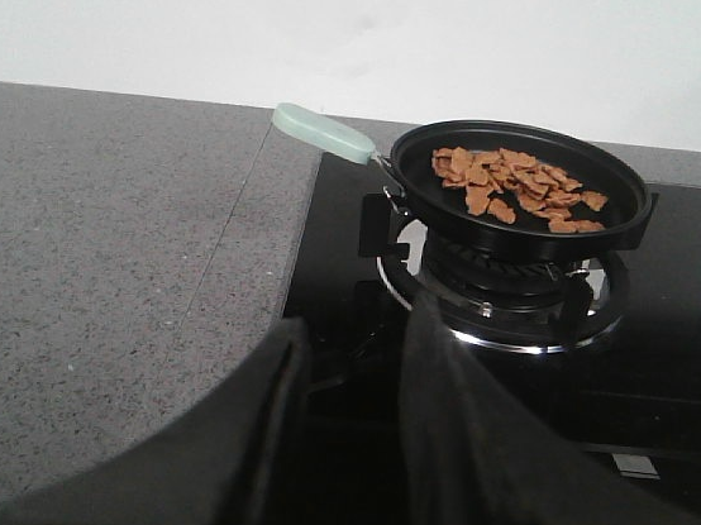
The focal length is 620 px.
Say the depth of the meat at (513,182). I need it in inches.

16.4 in

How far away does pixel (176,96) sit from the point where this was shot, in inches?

26.7 in

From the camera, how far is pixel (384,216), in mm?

414 mm

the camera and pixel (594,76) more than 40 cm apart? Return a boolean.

true

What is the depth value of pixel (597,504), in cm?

6.6 cm

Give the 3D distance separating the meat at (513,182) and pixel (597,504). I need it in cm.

36.9 cm

